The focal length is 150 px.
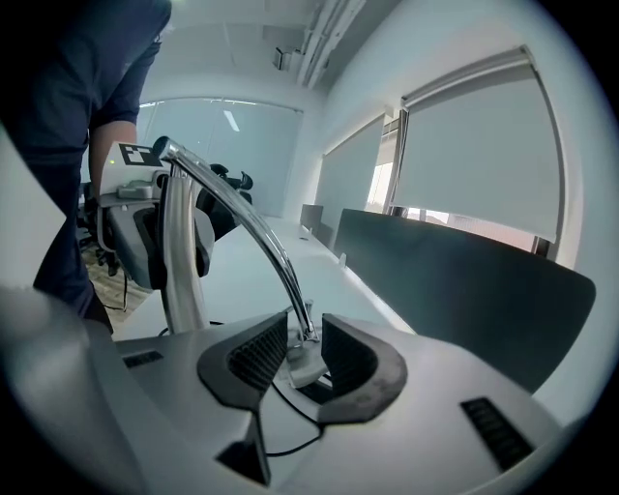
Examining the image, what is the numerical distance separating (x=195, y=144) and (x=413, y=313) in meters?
2.727

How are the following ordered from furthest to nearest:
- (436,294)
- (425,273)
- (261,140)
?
(261,140)
(425,273)
(436,294)

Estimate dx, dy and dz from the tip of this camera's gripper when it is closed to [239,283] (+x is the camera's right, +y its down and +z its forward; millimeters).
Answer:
(-179, 55, 255)

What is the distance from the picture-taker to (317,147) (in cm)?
189.5

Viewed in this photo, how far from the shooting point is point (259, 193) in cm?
194.9

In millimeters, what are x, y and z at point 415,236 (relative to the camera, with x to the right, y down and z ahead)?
(258, -17, 308)

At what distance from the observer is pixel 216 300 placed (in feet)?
0.914

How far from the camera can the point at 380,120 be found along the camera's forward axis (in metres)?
0.758

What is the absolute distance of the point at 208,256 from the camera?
0.103m

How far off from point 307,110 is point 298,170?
0.945 metres

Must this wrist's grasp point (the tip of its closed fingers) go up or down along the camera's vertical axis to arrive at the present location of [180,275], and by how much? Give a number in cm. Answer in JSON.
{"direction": "up", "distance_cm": 3.2}

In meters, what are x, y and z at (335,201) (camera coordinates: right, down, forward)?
(0.247, -0.394, 1.331)

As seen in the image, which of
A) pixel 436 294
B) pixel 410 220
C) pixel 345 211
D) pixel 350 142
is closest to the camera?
pixel 436 294

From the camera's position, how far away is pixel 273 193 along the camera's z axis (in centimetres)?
198.5

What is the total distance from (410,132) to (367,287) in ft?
2.718

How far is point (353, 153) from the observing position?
3.567 ft

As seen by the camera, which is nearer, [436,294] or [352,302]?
[436,294]

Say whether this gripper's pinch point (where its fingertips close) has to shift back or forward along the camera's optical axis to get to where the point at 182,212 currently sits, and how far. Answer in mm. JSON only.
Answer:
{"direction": "back", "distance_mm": 21}

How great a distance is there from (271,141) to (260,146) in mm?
163

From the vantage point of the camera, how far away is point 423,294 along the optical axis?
264 millimetres

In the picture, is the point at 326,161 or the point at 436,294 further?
the point at 326,161

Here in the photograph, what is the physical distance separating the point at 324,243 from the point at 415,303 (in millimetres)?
1124

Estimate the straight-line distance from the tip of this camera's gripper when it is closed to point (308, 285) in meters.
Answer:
0.342

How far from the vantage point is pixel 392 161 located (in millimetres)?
727

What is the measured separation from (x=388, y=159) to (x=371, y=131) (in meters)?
0.303

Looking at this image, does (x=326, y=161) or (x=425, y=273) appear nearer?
(x=425, y=273)

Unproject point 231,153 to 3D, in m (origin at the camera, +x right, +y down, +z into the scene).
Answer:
(-1.068, -1.250, 1.694)
